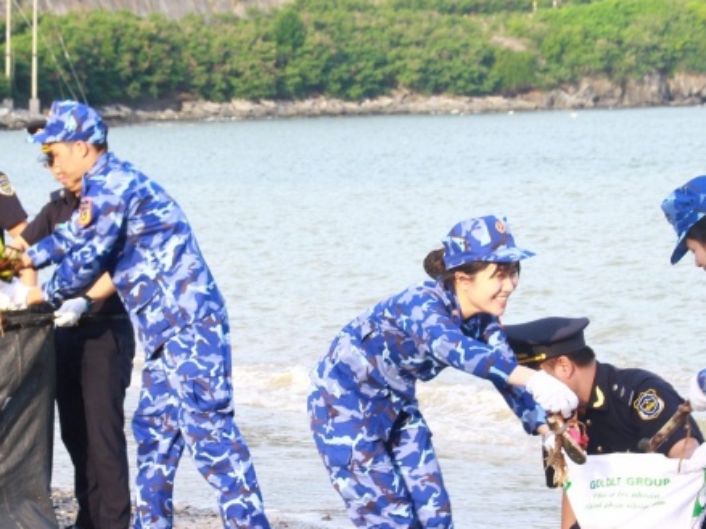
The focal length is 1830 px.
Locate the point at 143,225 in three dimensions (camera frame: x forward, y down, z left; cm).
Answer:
(692, -15, 79)

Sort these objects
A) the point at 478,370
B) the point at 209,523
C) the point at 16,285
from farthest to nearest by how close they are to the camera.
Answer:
the point at 209,523 > the point at 16,285 > the point at 478,370

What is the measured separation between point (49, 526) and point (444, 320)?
8.44ft

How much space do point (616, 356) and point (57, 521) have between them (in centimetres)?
956

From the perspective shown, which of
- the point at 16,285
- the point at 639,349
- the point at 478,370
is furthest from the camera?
the point at 639,349

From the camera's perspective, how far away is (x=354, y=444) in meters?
5.61

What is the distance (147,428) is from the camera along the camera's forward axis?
23.7 feet

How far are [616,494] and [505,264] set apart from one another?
799 millimetres

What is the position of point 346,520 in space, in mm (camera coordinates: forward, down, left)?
(8869, 1238, 31)

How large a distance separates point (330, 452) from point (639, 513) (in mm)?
949

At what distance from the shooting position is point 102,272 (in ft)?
22.9

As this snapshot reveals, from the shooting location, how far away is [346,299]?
807 inches

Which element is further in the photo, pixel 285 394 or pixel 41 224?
pixel 285 394

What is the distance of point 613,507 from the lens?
5.48 meters

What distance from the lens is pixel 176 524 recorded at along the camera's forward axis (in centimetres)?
862

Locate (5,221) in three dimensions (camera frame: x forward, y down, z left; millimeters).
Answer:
(7703, -183, 1464)

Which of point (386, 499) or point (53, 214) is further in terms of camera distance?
point (53, 214)

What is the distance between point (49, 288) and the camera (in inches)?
273

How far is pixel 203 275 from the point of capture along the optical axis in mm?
7022

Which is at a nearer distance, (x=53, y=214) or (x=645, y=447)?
(x=645, y=447)

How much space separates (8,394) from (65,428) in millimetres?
514

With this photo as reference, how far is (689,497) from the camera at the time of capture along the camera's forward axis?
5.51 meters

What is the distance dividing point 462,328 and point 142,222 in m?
1.90
